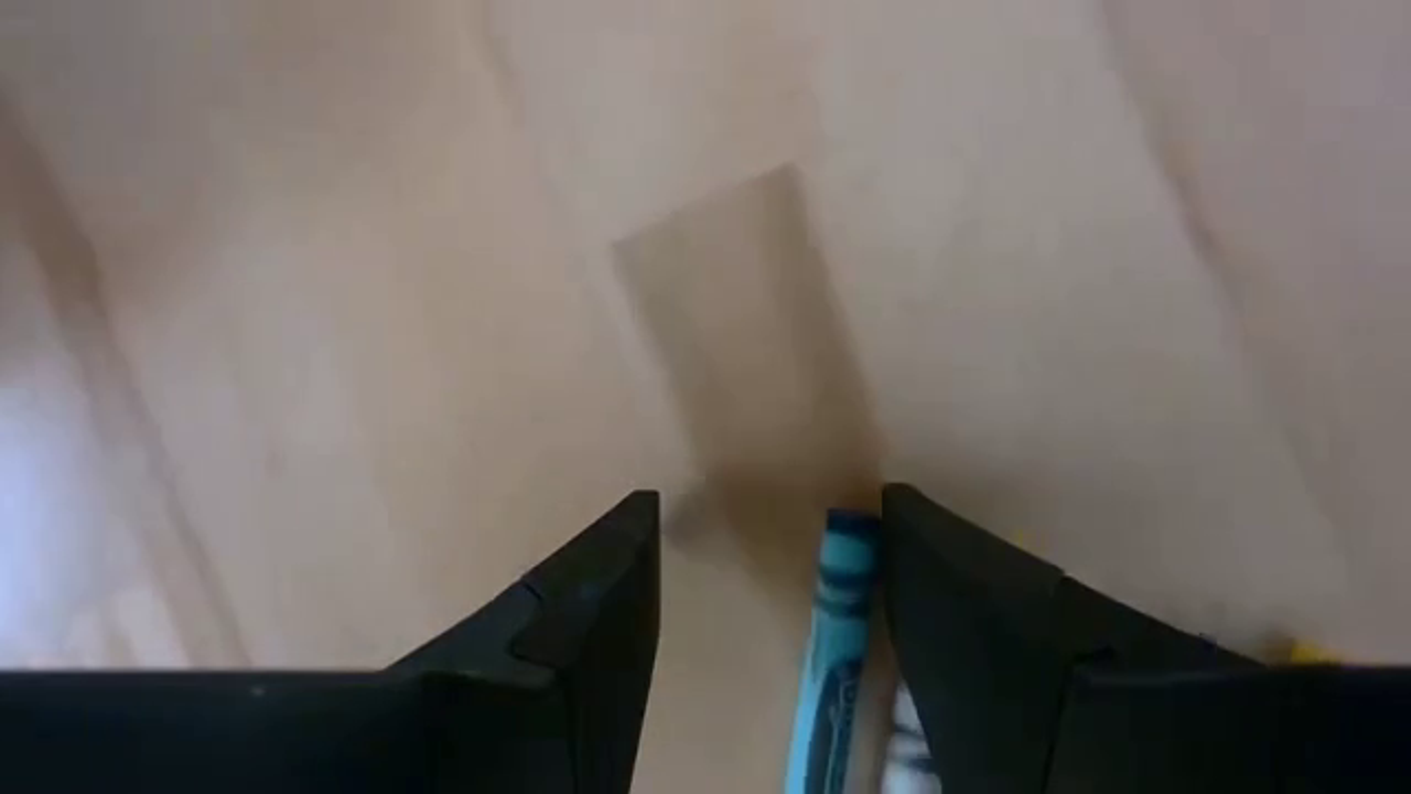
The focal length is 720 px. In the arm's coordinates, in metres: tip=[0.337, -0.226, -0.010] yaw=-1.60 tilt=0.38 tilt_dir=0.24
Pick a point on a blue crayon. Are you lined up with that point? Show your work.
Blue crayon: pixel (834, 640)
Spot straight below the gripper: (776, 527)
Error right in the picture ~ 0.008 m
Error up in the picture ~ -0.016 m
Picture right, in the arm's axes = (cos(yaw), sin(yaw)) = (cos(-1.60), sin(-1.60)) = (-0.029, -1.000)
Picture up, in the arm's axes = (-sin(yaw), cos(yaw)) = (1.000, -0.029)
Move = error right * picture right + error up * picture up = 0.008 * (-0.029, -1.000) + (-0.016) * (1.000, -0.029) = (-0.016, -0.008) m
Target = tip + move = (0.337, -0.226) + (-0.016, -0.008) = (0.321, -0.234) m
Length of the move = sqrt((-0.016)**2 + (-0.008)**2) = 0.018 m
Lined up (within 0.02 m)? 0.018 < 0.02, so yes
